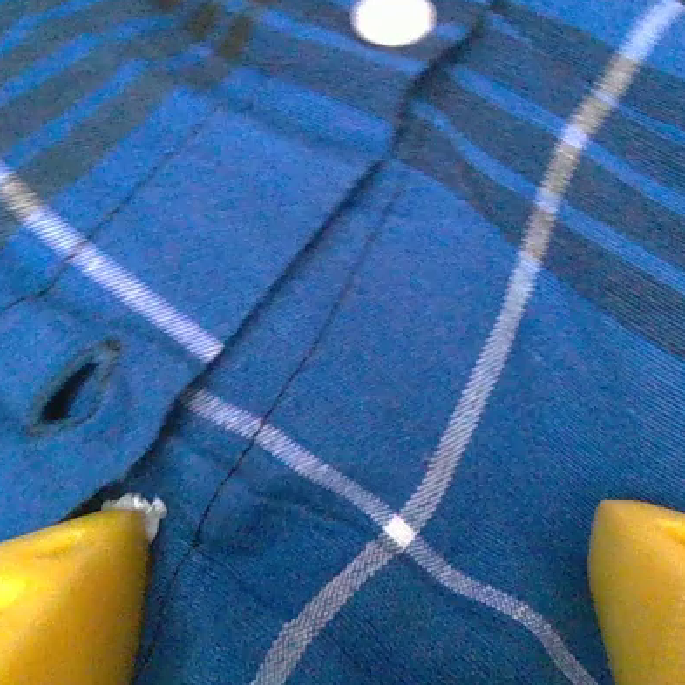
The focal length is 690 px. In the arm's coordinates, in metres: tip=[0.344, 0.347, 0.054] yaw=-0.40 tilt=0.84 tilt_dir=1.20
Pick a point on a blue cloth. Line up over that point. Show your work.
Blue cloth: pixel (382, 309)
Where the gripper would land: (369, 546)
Error right in the picture: about 0.003 m
Error up in the picture: about 0.036 m
Picture right, in the arm's axes = (cos(yaw), sin(yaw)) = (cos(-0.40), sin(-0.40)) = (0.921, -0.389)
Picture up, in the arm's axes = (-sin(yaw), cos(yaw)) = (0.389, 0.921)
Move = error right * picture right + error up * picture up = 0.003 * (0.921, -0.389) + 0.036 * (0.389, 0.921) = (0.017, 0.032) m
Goal = tip + move = (0.344, 0.347) + (0.017, 0.032) = (0.361, 0.379) m
Distance to move = sqrt(0.017^2 + 0.032^2) = 0.036 m
Lined up to begin with (within 0.02 m)? 0.036 >= 0.02, so no
